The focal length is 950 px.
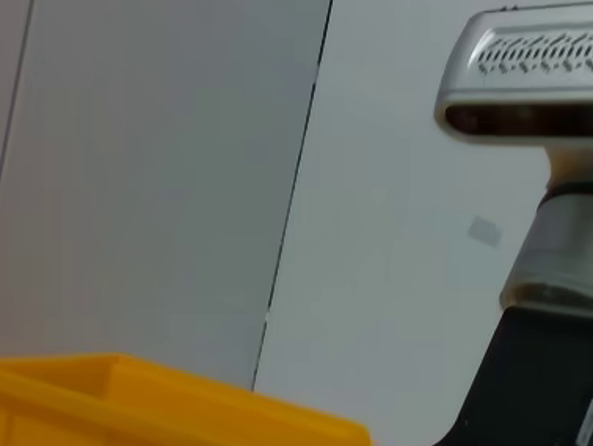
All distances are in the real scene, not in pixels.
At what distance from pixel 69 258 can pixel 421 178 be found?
1.303ft

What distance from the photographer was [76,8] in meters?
0.63

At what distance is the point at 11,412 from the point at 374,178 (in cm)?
53.6

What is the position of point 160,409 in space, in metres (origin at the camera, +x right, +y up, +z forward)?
(-0.087, -0.119, 0.607)

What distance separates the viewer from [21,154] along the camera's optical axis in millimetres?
609

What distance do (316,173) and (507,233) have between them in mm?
202

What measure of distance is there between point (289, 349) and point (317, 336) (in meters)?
0.03

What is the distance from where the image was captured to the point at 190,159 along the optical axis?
2.598 ft

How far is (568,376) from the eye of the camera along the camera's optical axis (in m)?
0.35

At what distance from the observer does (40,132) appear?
62.0 cm

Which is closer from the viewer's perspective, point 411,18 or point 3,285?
point 3,285

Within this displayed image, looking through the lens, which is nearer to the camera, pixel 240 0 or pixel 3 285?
pixel 3 285

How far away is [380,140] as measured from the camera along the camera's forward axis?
0.96m

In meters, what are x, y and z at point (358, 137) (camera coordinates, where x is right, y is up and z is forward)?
(0.062, 0.086, 0.966)

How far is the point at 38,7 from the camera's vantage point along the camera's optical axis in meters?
0.60

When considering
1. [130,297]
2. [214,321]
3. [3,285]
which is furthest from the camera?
[214,321]

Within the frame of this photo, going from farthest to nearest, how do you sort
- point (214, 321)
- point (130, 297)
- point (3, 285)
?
point (214, 321) > point (130, 297) > point (3, 285)

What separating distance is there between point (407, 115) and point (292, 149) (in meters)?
0.12

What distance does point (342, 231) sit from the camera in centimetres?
96.6

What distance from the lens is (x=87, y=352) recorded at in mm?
709

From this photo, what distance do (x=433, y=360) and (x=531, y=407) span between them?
581 mm

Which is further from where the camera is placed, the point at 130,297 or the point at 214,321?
the point at 214,321

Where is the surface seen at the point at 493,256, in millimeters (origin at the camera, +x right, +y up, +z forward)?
(187, -32, 912)
